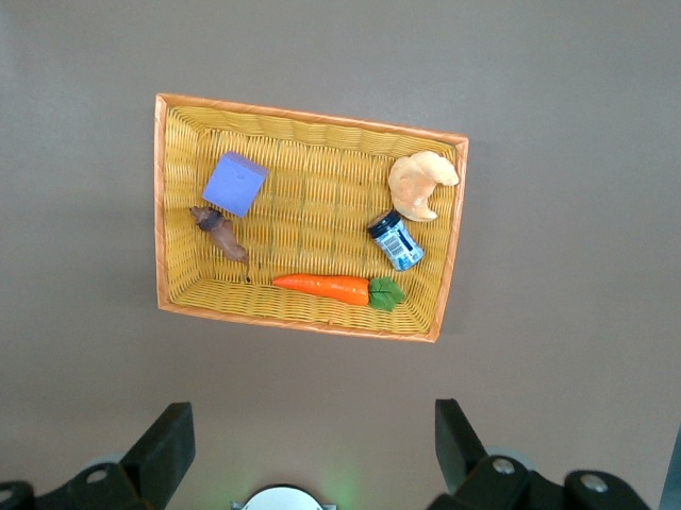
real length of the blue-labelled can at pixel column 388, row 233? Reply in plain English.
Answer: Approximately 0.082 m.
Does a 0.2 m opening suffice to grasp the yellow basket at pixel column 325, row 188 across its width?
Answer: No
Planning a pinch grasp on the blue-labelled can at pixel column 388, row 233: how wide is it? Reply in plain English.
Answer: Something like 0.044 m.
